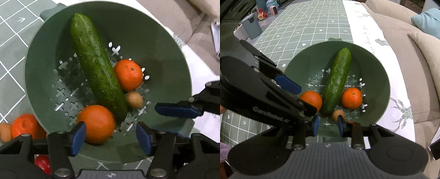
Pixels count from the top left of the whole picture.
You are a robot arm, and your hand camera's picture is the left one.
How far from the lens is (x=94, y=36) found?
18.9 centimetres

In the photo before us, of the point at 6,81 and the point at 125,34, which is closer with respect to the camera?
the point at 6,81

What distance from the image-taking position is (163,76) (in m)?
0.232

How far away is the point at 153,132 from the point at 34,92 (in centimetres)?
11.5

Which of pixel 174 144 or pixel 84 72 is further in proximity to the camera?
pixel 84 72

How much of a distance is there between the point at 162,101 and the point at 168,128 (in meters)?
0.054

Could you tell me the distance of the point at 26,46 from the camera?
22.6cm

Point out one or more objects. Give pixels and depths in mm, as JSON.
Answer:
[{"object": "red fruit", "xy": [43, 163], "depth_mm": 165}, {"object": "cucumber", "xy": [97, 70], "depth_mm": 192}, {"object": "small brown fruit", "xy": [133, 99], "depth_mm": 223}, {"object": "green colander bowl", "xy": [153, 33], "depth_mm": 216}]

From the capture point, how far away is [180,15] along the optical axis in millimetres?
374

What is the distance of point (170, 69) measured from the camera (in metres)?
0.218

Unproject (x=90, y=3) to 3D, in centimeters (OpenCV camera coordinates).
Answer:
(-2.5, -11.0, 18.5)

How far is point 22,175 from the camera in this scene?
0.052 meters

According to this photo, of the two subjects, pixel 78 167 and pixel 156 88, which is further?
pixel 156 88

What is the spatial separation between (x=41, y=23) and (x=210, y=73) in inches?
14.38

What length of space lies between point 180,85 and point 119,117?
0.092 m

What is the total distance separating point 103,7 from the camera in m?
0.197

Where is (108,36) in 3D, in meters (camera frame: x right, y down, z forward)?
(-0.003, -0.083, 0.244)

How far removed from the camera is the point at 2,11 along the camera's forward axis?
0.756 feet
